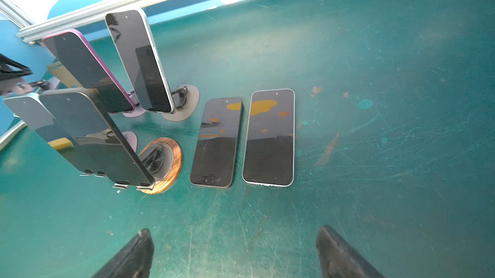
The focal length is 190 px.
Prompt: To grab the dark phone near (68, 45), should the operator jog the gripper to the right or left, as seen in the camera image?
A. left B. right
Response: A

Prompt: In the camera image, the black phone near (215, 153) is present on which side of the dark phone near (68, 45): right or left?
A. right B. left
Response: A

